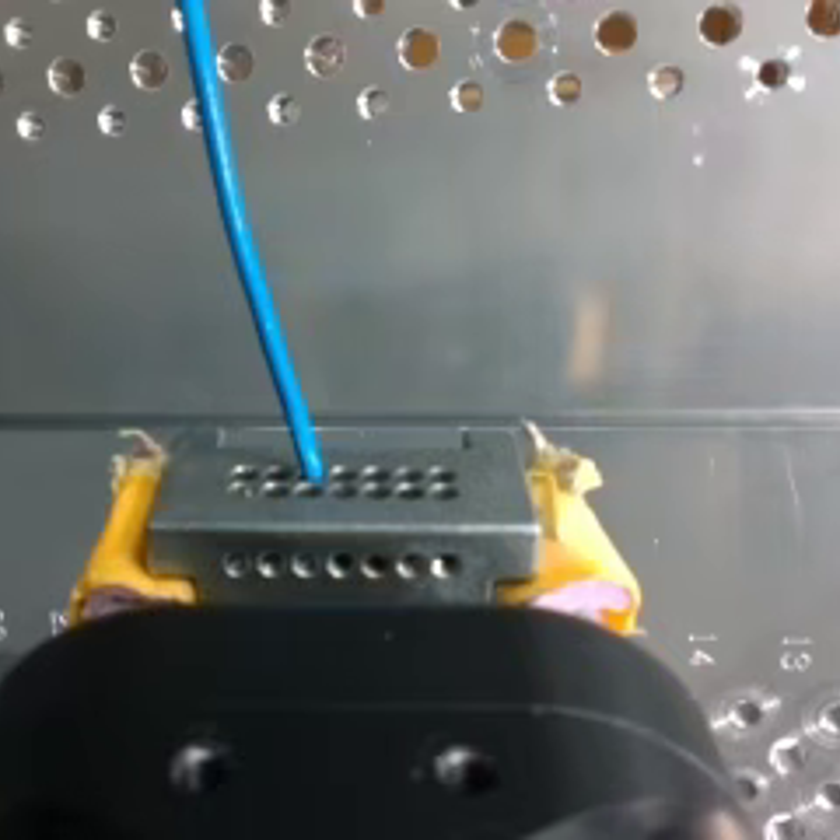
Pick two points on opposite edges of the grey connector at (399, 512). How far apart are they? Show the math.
Real size ≈ 4.4 cm
Opposite edges: (155, 512), (533, 512)
Size in the image = 533 - 155 = 378 px
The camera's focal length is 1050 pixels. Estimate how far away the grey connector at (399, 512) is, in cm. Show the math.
Distance from the camera = focal length * real size / size in the image = 1050 * 4.4 / 378 = 12.2 cm
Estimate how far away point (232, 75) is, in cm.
23.0
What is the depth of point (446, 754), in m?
0.076
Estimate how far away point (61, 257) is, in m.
0.250
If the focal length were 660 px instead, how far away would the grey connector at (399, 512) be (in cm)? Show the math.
Distance from the camera = focal length * real size / size in the image = 660 * 4.4 / 378 = 7.7 cm
